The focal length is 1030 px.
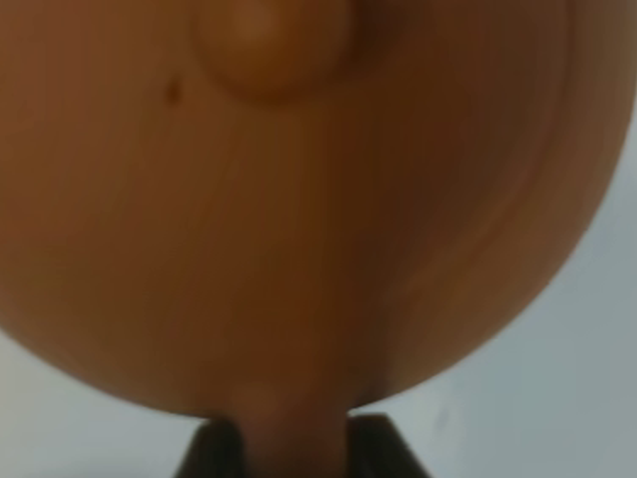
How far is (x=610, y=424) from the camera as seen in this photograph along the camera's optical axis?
14.29 inches

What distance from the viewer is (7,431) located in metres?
0.300

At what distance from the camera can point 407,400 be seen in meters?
0.339

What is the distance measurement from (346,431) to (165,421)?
0.702 feet

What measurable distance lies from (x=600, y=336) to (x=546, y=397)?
29 mm

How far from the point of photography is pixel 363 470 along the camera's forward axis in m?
0.102

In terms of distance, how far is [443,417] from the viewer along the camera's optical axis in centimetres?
34.3

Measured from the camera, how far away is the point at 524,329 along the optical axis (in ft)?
1.155

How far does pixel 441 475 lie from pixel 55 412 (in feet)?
0.415

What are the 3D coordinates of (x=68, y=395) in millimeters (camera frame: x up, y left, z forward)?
(-47, 75, 306)

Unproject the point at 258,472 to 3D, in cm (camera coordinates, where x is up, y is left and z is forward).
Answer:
(-2.4, 0.6, 10.6)

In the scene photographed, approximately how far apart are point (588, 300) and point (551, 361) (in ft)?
0.081

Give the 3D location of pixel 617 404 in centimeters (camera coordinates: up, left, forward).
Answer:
(-5.6, -10.1, 36.4)

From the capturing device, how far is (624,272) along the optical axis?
0.364 meters

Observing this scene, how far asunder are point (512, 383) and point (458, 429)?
0.080 feet

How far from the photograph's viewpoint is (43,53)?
0.463 feet

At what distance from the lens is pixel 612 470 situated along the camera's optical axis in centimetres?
36.3

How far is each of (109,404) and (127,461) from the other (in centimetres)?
1.8
